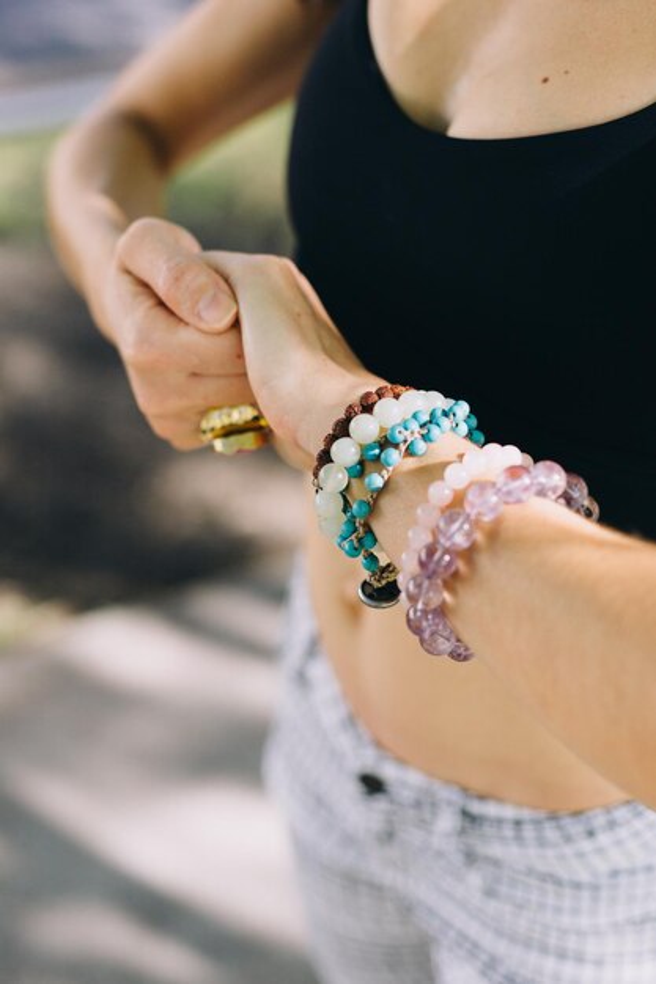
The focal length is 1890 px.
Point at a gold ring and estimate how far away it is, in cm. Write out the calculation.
Location: (235, 428)
Opposite edges: (200, 426), (269, 429)
Span in pixels = √((269 - 200)² + (429 - 426)²) = 69 px
Physical span ≈ 2.3 cm
Depth = focal length · physical span / span in pixels = 1890 · 2.3 / 69 = 63.0 cm
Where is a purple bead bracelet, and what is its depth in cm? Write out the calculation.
Location: (464, 536)
Opposite edges: (408, 626), (551, 461)
Span in pixels = √((551 - 408)² + (626 - 461)²) = 218 px
Physical span ≈ 5.8 cm
Depth = focal length · physical span / span in pixels = 1890 · 5.8 / 218 = 50.3 cm
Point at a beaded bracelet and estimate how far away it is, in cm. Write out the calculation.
Location: (387, 448)
Opposite edges: (359, 596), (412, 390)
Span in pixels = √((412 - 359)² + (596 - 390)²) = 213 px
Physical span ≈ 6.0 cm
Depth = focal length · physical span / span in pixels = 1890 · 6.0 / 213 = 53.2 cm
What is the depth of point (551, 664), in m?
0.487
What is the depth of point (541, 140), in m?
0.571
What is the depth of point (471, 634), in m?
0.507
